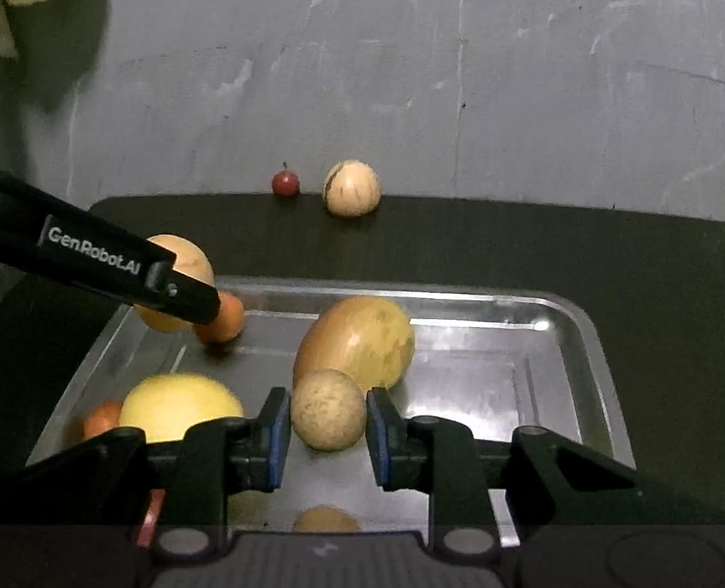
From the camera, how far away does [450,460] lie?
3.23 inches

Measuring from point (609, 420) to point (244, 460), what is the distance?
0.20 m

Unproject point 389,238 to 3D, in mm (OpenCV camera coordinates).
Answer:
(21, -42, 365)

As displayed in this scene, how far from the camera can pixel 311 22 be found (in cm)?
33.2

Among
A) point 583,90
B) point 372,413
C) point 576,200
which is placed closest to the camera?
point 372,413

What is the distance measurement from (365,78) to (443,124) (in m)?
0.07

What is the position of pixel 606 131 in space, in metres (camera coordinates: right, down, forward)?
(0.220, -0.140, 0.371)

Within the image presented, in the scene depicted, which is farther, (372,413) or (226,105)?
(226,105)

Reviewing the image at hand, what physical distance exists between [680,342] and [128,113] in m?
0.48

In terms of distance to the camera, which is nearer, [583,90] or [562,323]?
[562,323]

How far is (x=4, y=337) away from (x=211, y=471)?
0.975 ft

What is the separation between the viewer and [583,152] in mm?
385

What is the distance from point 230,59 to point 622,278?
0.35 m

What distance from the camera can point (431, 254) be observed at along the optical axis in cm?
34.7

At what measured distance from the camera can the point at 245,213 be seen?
397 mm

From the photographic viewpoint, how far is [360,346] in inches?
8.39

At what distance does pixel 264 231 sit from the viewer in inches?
14.69

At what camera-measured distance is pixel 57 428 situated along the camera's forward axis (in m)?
0.20

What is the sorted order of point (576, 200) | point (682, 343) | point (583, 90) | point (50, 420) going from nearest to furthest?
point (50, 420)
point (682, 343)
point (583, 90)
point (576, 200)

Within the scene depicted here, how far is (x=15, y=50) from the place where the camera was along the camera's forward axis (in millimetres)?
329

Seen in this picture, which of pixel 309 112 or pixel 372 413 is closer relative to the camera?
pixel 372 413

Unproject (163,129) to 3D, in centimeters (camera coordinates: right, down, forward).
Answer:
(-17.7, -14.8, 38.9)

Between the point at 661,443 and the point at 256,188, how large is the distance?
376 mm
